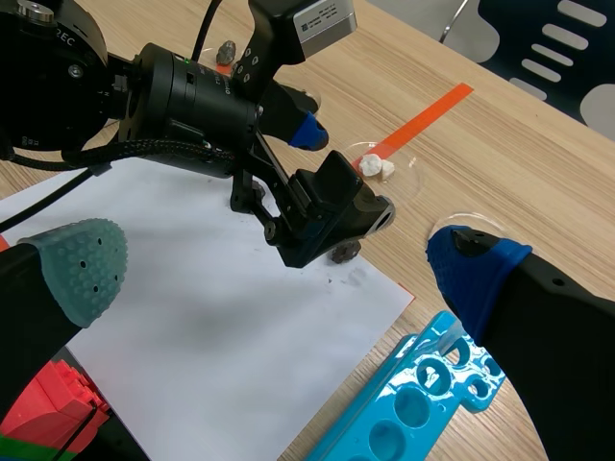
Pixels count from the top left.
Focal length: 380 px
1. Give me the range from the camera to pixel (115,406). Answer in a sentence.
In this image, the depth of pixel (115,406) is roughly 24.2 centimeters.
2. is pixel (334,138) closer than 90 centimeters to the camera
yes
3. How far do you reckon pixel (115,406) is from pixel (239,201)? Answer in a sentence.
From pixel (115,406) to pixel (239,201) it is 16.0 centimeters.
